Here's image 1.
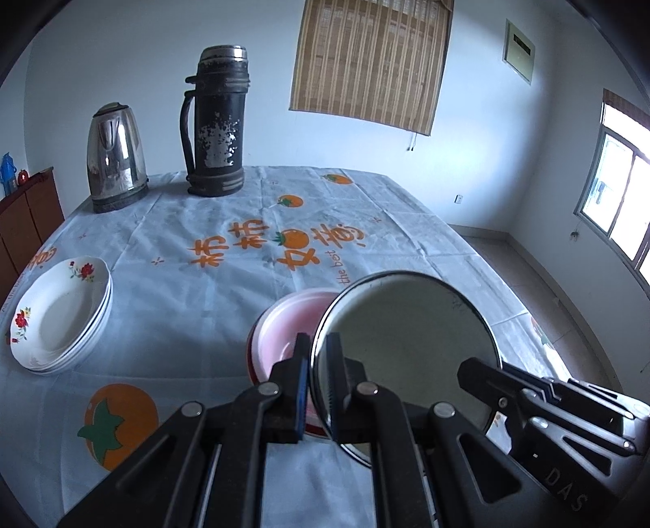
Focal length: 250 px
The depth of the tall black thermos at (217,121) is 38.2cm.
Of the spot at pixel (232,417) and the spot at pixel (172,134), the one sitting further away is the spot at pixel (172,134).
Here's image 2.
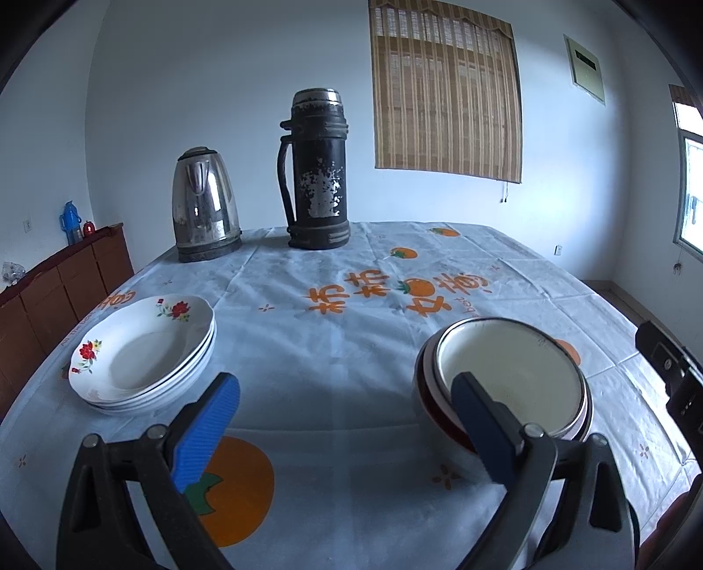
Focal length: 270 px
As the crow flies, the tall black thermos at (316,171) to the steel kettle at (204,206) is 24.7cm.
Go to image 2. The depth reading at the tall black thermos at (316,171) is 46.3cm.
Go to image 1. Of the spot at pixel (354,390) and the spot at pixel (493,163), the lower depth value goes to the spot at pixel (354,390).
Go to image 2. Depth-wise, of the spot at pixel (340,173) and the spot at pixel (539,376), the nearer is the spot at pixel (539,376).
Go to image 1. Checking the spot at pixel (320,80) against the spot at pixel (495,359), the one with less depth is the spot at pixel (495,359).
